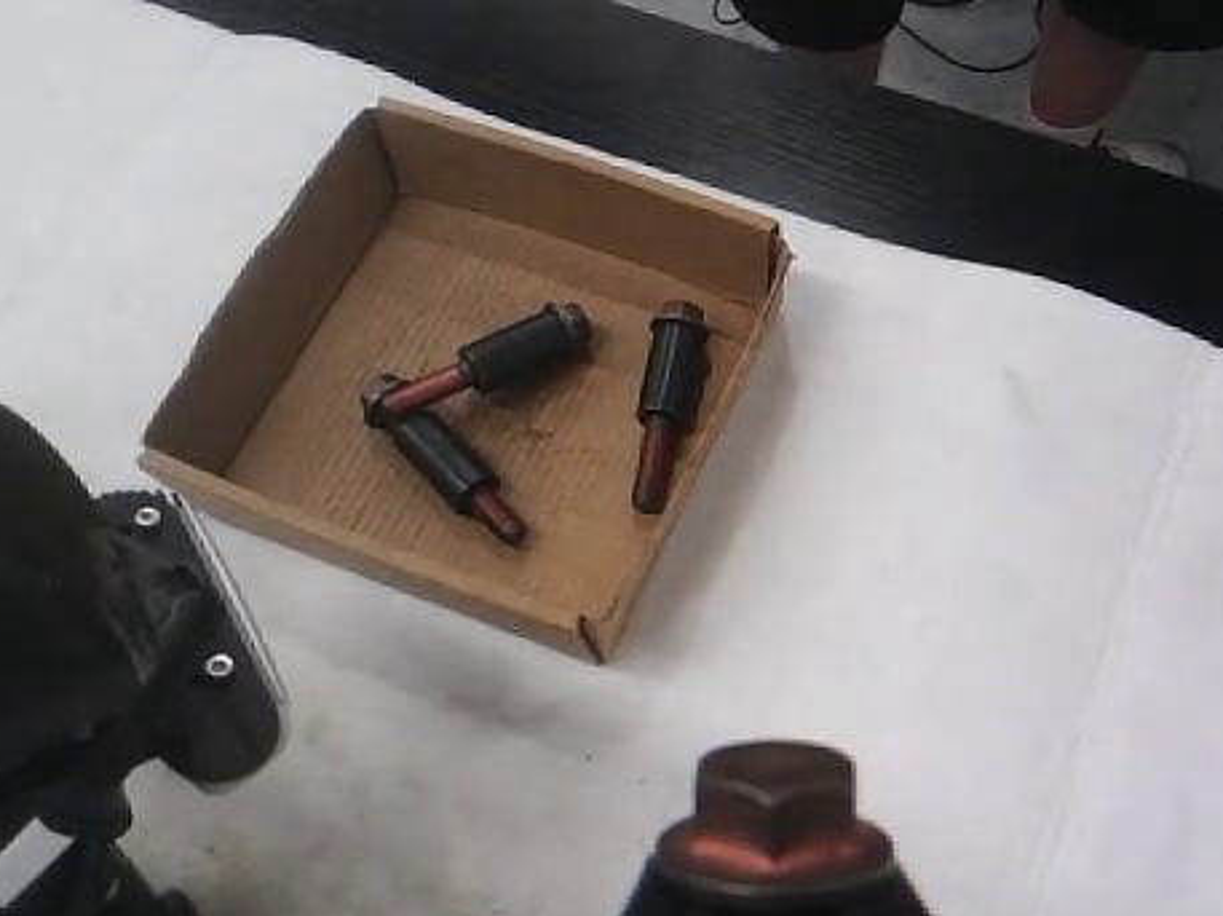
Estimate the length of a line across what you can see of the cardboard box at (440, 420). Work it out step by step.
Physical size: about 15.6 cm
Edge pixels: (376, 577), (552, 148)
Apparent size = sqrt((552 - 376)^2 + (577 - 148)^2) = 464 px
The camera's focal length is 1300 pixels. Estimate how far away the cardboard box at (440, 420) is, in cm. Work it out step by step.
Distance from the camera = focal length * physical size / apparent size = 1300 * 15.6 / 464 = 43.7 cm
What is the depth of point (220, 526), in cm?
43.6
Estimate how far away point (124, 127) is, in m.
0.500
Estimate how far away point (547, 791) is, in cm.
40.1
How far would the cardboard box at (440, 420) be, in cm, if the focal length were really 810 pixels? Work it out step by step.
Distance from the camera = focal length * physical size / apparent size = 810 * 15.6 / 464 = 27.2 cm
